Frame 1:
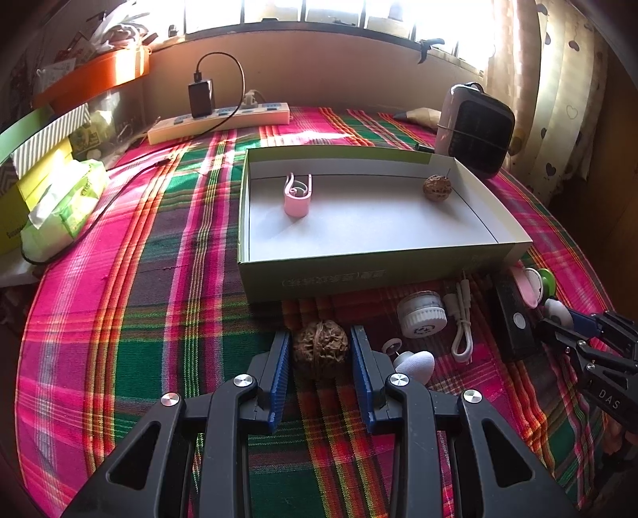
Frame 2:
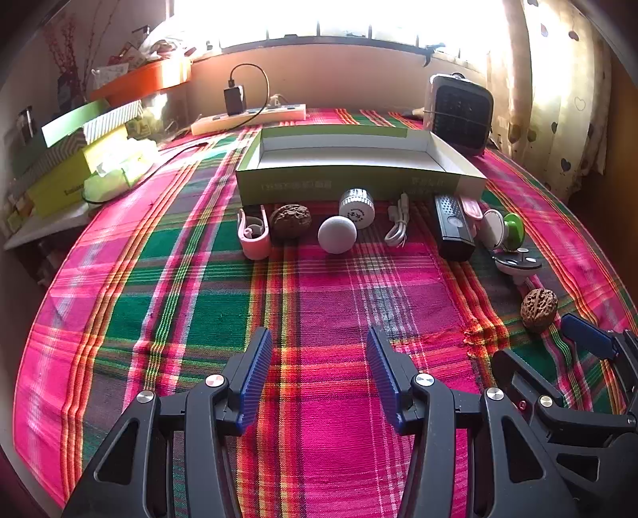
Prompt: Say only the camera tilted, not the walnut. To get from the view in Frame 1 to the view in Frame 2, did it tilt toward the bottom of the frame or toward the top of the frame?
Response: Toward the bottom of the frame

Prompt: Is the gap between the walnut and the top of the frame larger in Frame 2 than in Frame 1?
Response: No

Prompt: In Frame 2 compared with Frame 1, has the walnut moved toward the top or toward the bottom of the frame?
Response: Toward the top

